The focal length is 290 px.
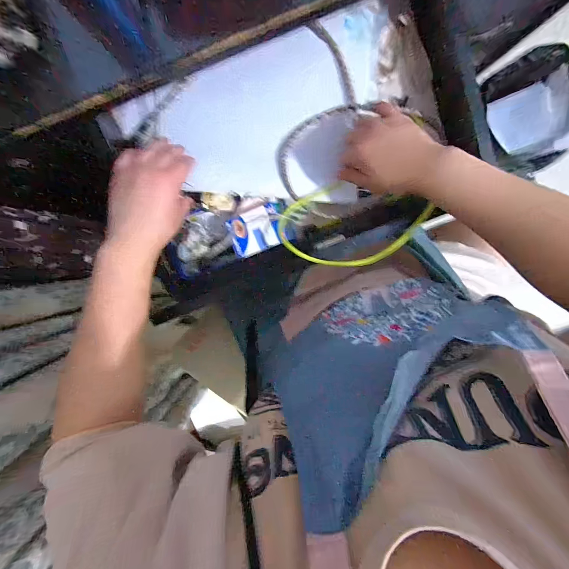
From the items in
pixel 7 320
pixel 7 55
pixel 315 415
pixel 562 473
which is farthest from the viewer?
pixel 7 320

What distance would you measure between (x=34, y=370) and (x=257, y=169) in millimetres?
440

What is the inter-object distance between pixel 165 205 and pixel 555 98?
1.006 metres

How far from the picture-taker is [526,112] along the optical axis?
2.609 feet

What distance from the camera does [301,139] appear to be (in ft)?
1.403

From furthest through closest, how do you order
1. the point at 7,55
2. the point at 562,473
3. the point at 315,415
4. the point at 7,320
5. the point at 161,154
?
the point at 7,320
the point at 161,154
the point at 7,55
the point at 315,415
the point at 562,473

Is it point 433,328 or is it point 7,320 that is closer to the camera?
point 433,328

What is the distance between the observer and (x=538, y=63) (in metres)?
0.760

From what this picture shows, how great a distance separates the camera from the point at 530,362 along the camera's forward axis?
7.63 inches

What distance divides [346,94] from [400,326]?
34.2 cm

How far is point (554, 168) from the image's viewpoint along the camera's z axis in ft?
2.641

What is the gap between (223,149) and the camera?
466 mm

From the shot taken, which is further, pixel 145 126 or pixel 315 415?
pixel 145 126

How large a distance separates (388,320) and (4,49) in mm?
417

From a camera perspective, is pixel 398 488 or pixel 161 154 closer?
pixel 398 488

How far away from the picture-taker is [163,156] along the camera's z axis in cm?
34.0

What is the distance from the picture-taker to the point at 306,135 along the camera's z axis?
427mm

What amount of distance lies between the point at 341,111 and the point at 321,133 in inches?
1.62

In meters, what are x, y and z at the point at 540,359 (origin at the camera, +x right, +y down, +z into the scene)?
(0.164, 0.048, 0.193)

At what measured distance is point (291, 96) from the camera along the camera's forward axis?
0.434 meters

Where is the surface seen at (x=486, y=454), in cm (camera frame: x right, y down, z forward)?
(11.7, 9.9, 17.4)

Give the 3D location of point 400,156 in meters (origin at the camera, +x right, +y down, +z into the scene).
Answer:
(0.137, -0.152, 0.349)

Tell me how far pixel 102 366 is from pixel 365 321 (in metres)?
0.275
